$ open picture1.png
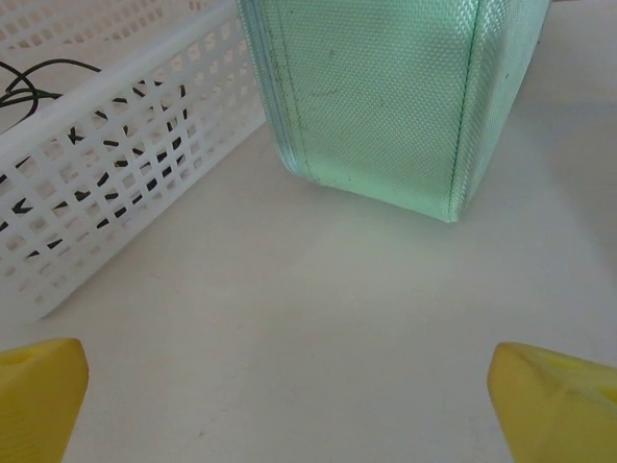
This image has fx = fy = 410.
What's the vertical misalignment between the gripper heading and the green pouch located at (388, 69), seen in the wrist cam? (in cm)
5.4 up
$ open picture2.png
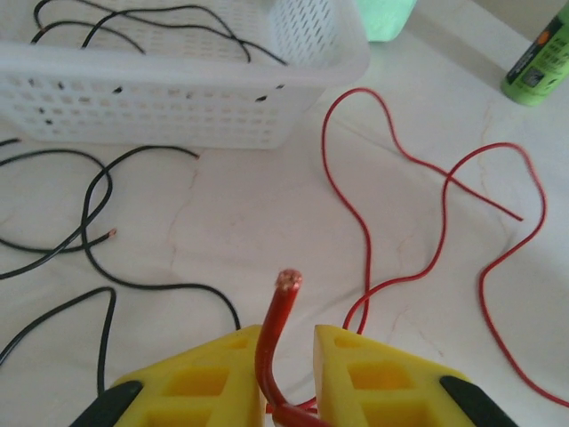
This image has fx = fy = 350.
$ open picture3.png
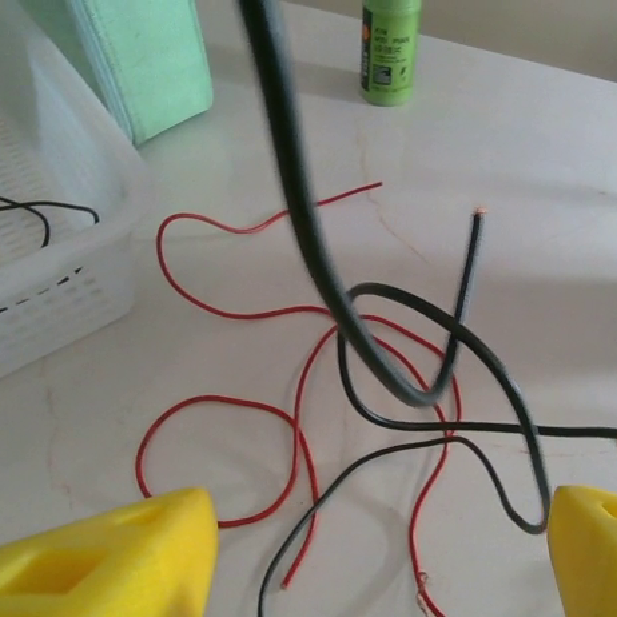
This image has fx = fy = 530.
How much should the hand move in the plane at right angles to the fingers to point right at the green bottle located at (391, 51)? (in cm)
1.0 right and 8.6 up
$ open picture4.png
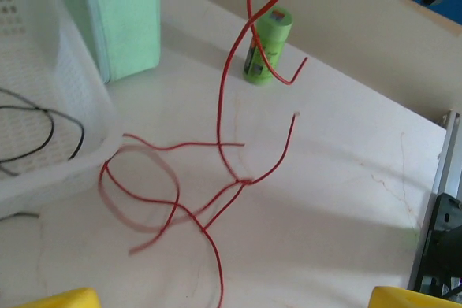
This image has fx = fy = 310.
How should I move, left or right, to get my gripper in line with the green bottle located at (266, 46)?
right
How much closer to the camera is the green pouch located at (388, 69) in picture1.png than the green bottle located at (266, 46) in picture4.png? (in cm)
31.0
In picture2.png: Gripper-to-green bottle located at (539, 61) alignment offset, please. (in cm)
26.3 right and 5.8 up
